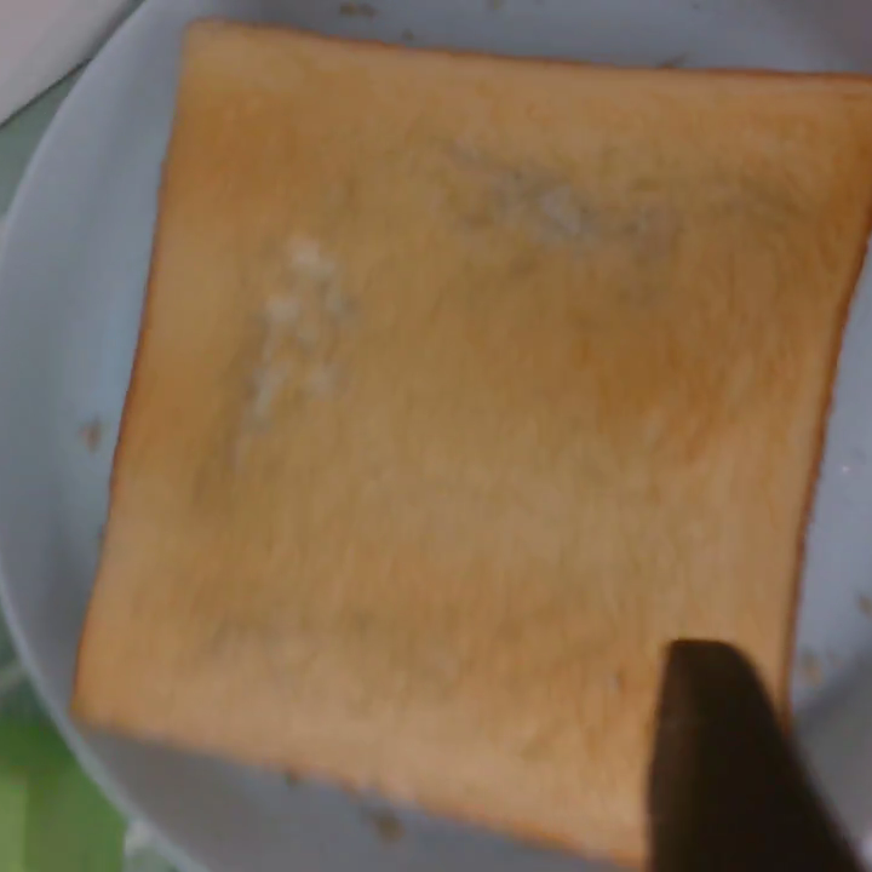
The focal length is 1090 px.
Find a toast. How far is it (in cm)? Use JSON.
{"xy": [466, 399], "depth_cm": 16.8}
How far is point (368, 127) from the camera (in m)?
0.175
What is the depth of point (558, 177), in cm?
16.6
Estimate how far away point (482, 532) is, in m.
0.166
